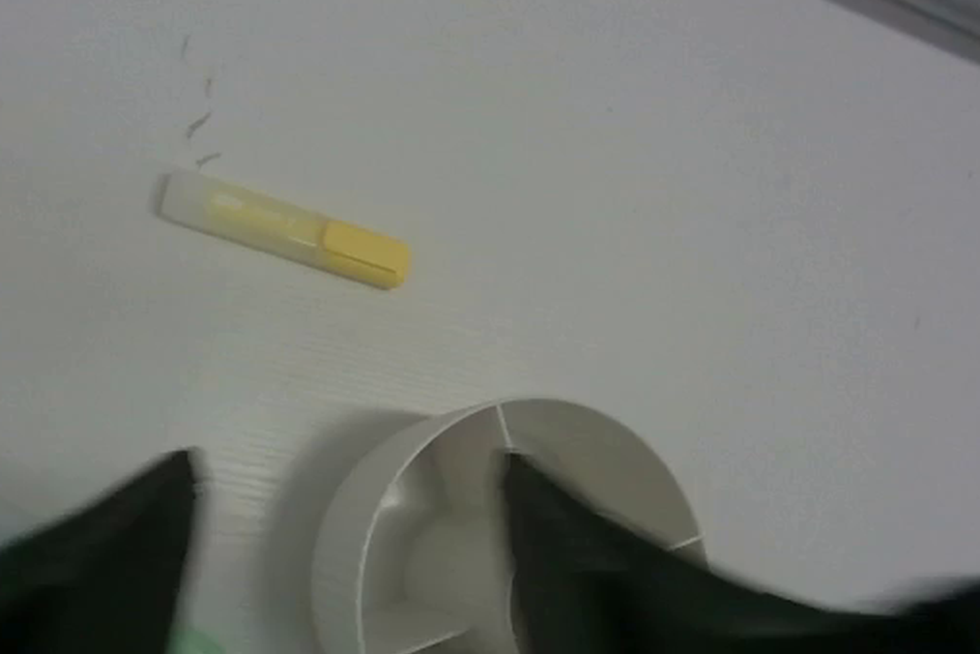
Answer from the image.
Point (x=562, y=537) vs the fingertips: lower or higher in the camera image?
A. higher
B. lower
B
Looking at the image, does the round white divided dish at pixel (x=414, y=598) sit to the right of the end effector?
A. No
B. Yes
B
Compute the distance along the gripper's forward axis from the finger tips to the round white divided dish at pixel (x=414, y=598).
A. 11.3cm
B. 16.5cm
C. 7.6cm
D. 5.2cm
D
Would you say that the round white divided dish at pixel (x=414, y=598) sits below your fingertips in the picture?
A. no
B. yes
B
